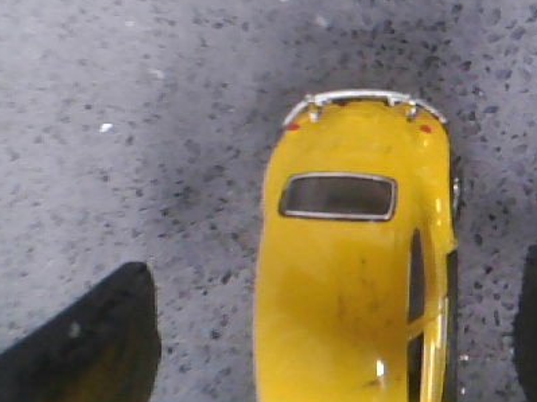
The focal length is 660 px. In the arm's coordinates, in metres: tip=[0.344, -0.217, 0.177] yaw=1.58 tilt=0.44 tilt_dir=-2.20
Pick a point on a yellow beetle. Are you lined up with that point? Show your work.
Yellow beetle: pixel (354, 278)
Where the gripper would land: (349, 317)
Error right in the image ≈ 0.000 m
Error up in the image ≈ 0.007 m
Image right, in the arm's axes = (cos(yaw), sin(yaw)) = (cos(1.58), sin(1.58)) = (-0.009, 1.000)
Image up, in the arm's axes = (-sin(yaw), cos(yaw)) = (-1.000, -0.009)
Move = error right × image right + error up × image up = 0.000 × (-0.009, 1.000) + 0.007 × (-1.000, -0.009) = (-0.007, 0.000) m
New position = tip + move = (0.344, -0.217) + (-0.007, 0.000) = (0.337, -0.217) m
Distance to move = √((-0.007)² + 0.000²) = 0.007 m
Lined up (within 0.02 m)? 0.007 < 0.02, so yes
